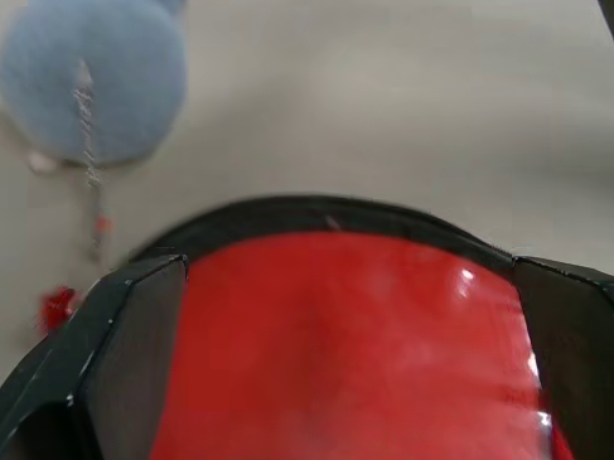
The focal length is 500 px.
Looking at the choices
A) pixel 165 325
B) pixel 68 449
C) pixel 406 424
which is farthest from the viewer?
pixel 406 424

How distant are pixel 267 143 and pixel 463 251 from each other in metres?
0.110

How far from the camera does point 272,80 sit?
0.967ft

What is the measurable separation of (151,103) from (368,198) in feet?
0.351

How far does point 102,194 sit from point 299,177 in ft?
0.292

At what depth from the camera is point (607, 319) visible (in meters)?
0.072

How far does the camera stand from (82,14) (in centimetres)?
19.2

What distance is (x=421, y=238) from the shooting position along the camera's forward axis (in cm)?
21.7

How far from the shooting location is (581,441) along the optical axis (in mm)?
77

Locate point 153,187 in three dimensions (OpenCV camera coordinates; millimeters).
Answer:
(-68, -19, 221)

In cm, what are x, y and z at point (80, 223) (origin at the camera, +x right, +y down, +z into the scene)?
(-9.2, -0.3, 20.2)

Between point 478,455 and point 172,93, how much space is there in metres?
0.188

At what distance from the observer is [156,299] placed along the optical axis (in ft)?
0.276

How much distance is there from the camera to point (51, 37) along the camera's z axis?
7.50 inches

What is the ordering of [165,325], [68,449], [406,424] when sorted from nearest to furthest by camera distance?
[68,449] < [165,325] < [406,424]

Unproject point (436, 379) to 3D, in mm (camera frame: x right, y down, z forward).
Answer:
(46, 53, 175)

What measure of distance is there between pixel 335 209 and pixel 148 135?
91 millimetres

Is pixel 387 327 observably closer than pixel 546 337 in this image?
No

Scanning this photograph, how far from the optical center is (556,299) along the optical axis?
87 mm

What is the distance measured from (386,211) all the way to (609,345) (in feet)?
0.504

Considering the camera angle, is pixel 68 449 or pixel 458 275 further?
pixel 458 275

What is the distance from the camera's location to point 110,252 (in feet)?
0.638

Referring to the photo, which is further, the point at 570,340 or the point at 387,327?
the point at 387,327
